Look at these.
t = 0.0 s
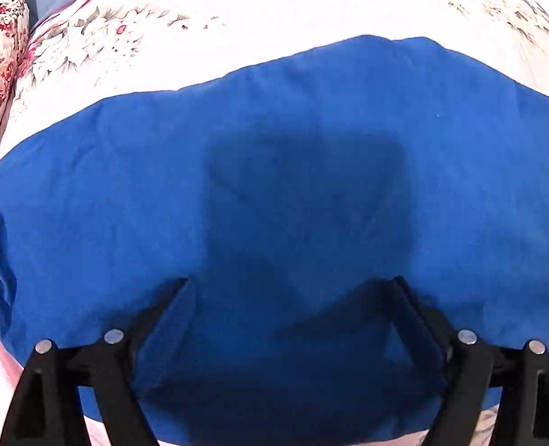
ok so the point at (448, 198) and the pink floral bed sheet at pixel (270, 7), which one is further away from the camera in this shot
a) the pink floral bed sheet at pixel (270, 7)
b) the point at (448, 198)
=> a
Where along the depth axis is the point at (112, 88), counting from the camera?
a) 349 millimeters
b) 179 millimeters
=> b
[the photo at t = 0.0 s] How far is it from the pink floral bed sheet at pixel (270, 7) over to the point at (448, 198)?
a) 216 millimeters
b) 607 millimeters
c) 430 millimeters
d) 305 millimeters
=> a
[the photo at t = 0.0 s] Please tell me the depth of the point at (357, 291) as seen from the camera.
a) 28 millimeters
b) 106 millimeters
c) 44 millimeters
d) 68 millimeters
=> b
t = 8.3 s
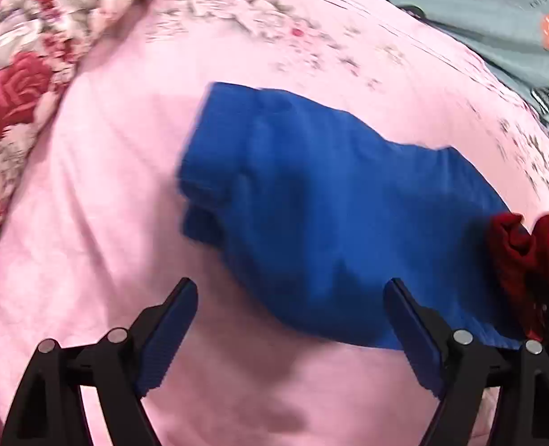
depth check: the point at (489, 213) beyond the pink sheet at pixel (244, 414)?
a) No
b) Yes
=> b
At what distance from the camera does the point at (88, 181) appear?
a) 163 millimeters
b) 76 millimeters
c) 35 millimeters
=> a
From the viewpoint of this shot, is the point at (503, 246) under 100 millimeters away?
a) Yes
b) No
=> b
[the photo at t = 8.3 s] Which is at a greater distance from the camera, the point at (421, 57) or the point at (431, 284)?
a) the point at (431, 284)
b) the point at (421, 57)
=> b
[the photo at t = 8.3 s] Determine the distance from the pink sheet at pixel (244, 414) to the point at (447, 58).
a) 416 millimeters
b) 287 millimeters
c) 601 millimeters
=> c
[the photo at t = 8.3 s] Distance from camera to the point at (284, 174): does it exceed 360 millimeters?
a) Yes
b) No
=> b
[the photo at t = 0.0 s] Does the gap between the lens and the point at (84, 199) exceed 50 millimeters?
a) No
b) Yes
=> b
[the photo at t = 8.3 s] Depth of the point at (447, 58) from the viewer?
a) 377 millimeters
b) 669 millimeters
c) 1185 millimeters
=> a
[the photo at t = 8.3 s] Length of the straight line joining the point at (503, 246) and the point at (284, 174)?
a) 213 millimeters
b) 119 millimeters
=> a
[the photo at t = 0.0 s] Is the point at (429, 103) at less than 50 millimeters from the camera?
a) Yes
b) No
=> b
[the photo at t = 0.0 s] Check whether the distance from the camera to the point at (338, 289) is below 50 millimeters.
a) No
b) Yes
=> a
